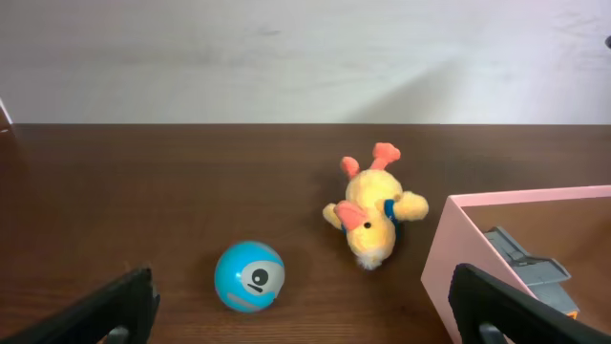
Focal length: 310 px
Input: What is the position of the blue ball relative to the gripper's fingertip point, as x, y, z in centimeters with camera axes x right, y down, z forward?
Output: (-4.3, 4.4, 14.5)
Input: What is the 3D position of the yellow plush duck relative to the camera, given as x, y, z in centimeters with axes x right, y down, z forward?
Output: (7.5, 3.5, 32.7)
